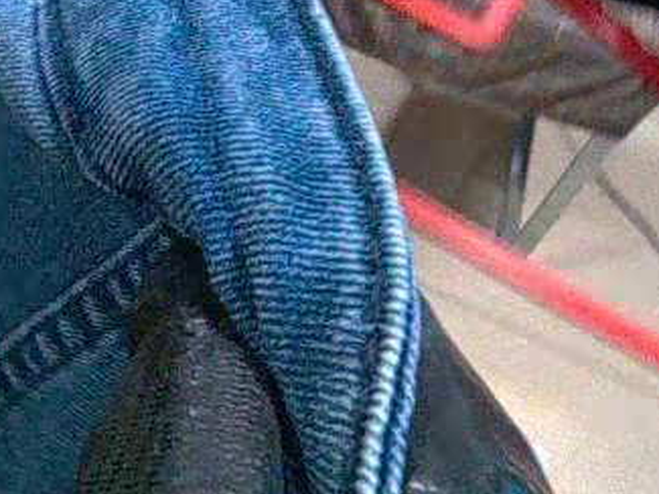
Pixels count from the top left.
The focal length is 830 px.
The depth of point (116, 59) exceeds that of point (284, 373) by 22 mm.
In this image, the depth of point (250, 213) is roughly 74 mm.
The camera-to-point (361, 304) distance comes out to 69 mm.
